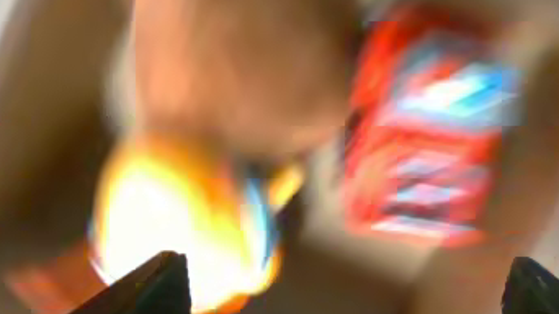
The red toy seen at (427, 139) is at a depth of 0.183 m.
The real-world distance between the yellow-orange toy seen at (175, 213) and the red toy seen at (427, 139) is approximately 0.092 m.
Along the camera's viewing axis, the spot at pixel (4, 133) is 0.220 m out.
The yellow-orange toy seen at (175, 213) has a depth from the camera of 0.193 m.
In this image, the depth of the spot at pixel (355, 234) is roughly 0.262 m.
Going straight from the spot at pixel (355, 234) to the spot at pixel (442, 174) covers 0.083 m.
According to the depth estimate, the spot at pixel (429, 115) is 0.180 m from the camera.
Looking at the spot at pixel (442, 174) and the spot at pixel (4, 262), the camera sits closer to the spot at pixel (442, 174).
